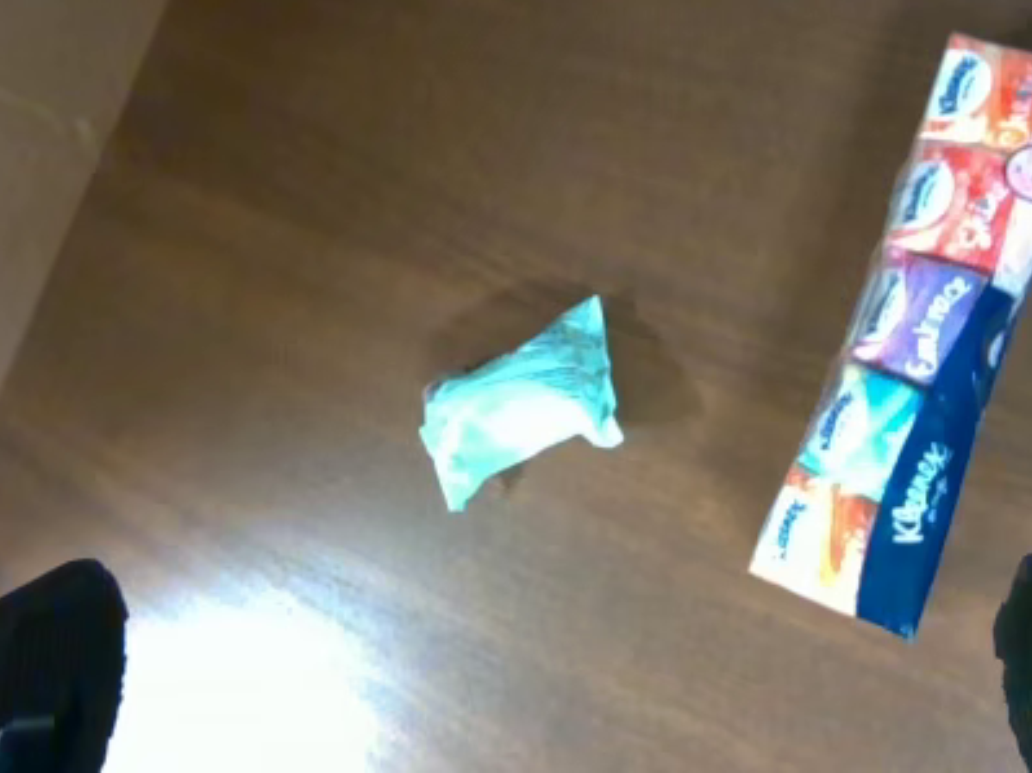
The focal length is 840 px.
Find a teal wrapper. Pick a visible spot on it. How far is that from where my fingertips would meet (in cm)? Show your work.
Where the fingertips would meet: pixel (585, 606), depth ≈ 9.5 cm
Teal wrapper: pixel (531, 399), depth ≈ 43.1 cm
Ahead = object depth - fingertip depth = 43.1 - 9.5 = 33.6 cm
Right of the fingertips ≈ -3.1 cm
Down from the fingertips ≈ 1.2 cm
Straight-line distance = √(ahead² + right² + down²) = √(33.6² + (-3.1)² + 1.2²) = 33.8 cm
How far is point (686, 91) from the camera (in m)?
0.482
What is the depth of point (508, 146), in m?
0.509
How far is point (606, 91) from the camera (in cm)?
49.6
